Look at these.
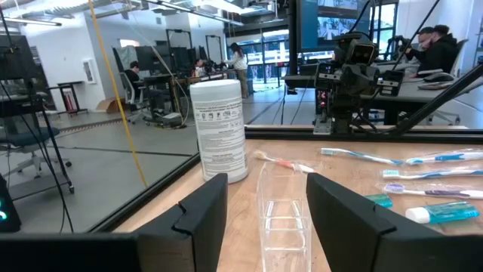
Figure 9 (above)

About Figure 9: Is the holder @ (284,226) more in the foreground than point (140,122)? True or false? true
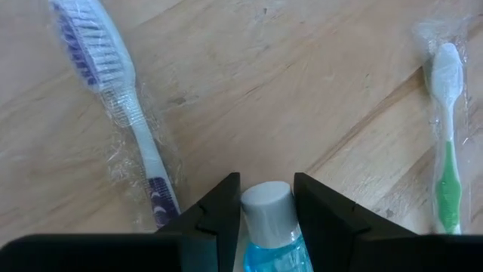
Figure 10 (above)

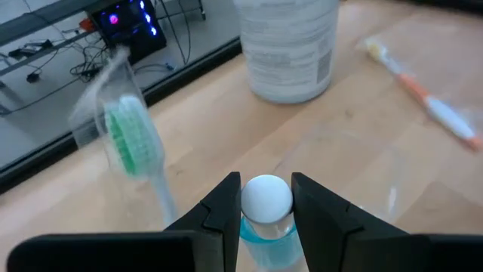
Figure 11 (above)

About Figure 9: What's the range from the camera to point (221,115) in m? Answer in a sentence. As far as I can tell, point (221,115) is 0.48 m from the camera.
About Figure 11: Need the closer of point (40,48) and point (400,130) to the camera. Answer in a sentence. In the depth comparison of point (40,48) and point (400,130), the closer one is point (400,130).
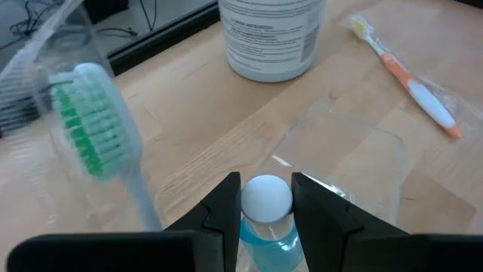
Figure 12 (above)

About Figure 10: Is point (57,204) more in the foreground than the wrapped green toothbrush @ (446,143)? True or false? true
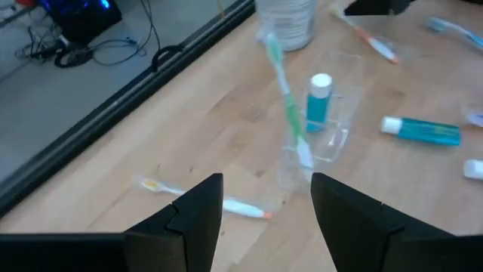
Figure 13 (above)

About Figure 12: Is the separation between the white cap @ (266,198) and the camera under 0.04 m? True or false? false
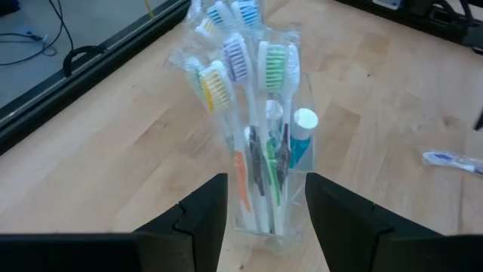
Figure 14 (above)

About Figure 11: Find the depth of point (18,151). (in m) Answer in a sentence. As far as I can tell, point (18,151) is 1.69 m from the camera.
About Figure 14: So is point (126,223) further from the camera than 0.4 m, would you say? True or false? false
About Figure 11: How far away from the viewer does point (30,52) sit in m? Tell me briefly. From the lens, point (30,52) is about 2.14 m away.
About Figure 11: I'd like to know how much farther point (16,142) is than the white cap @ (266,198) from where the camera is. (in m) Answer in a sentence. From the viewpoint, point (16,142) is farther than the white cap @ (266,198) by approximately 1.66 m.
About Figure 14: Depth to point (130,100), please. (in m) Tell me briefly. The camera sees point (130,100) at a depth of 0.34 m.
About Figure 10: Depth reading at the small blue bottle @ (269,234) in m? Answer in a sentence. The small blue bottle @ (269,234) is at a depth of 0.09 m.
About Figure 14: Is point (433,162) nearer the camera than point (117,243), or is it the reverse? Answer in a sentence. Between point (117,243) and point (433,162), the nearer to the camera turns out to be point (117,243).
